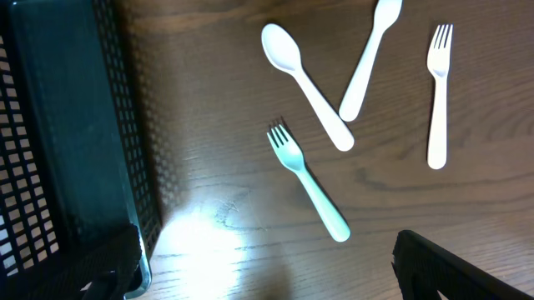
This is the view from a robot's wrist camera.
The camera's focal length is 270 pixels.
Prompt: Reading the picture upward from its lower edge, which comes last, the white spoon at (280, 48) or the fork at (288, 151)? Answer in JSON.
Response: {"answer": "the white spoon"}

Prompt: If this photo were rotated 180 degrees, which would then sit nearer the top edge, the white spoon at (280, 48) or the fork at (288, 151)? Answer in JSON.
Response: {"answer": "the fork"}

